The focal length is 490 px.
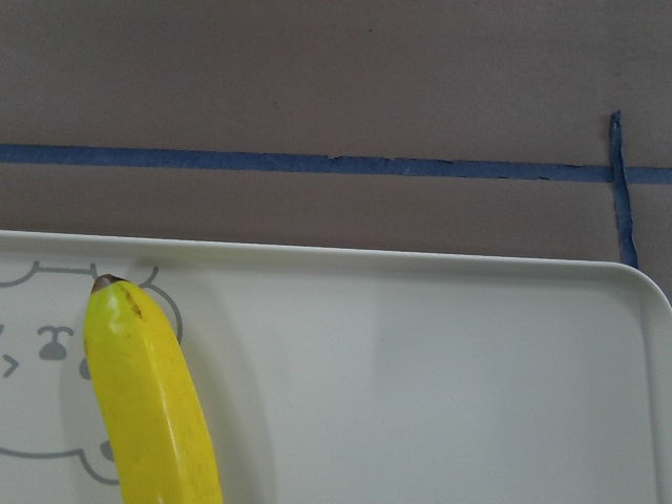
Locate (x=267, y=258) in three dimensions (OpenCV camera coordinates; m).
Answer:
(-0.035, 0.002, 0.243)

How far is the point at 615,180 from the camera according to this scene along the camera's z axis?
0.28 meters

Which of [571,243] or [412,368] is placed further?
[571,243]

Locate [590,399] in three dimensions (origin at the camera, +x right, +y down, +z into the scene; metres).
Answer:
(0.131, 0.074, 0.251)

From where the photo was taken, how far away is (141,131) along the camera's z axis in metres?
0.25

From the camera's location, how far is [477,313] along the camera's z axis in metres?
0.25

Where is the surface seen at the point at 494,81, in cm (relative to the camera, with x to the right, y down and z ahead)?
(9.1, -10.0, 28.2)

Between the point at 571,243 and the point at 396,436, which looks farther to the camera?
the point at 571,243

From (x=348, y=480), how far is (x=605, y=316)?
0.521 ft

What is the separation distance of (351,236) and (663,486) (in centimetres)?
20.2

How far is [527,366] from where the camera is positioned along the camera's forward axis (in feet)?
0.82

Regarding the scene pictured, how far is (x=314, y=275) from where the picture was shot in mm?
247

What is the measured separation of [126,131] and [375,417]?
191 millimetres

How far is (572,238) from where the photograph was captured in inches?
10.58

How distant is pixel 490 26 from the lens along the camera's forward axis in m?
0.29

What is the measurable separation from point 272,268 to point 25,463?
5.49 inches

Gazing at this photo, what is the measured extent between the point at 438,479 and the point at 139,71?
257 mm

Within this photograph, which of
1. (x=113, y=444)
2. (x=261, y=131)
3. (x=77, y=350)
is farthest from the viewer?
(x=261, y=131)

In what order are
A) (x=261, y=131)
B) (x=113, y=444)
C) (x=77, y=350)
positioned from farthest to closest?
1. (x=261, y=131)
2. (x=77, y=350)
3. (x=113, y=444)

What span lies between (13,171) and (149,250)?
3.15 inches

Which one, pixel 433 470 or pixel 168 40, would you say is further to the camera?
pixel 168 40

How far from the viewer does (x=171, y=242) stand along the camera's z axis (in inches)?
9.25

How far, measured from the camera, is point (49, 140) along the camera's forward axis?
0.25m
